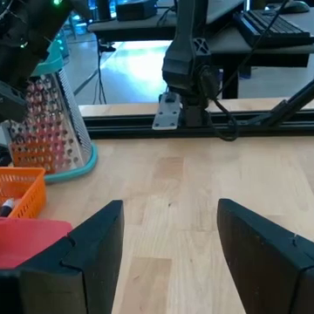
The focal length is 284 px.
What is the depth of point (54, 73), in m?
0.43
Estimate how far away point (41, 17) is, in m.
0.29
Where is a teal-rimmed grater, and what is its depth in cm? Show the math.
Position in the image: (50, 122)
Edge pixels: (4, 130), (77, 105)
Size in the image = √((77 - 4)² + (130 - 105)²) = 77 px
Real size ≈ 12.8 cm
Distance from the camera = focal length · real size / size in the image = 284 · 12.8 / 77 = 47.2 cm
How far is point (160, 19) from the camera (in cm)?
90.2
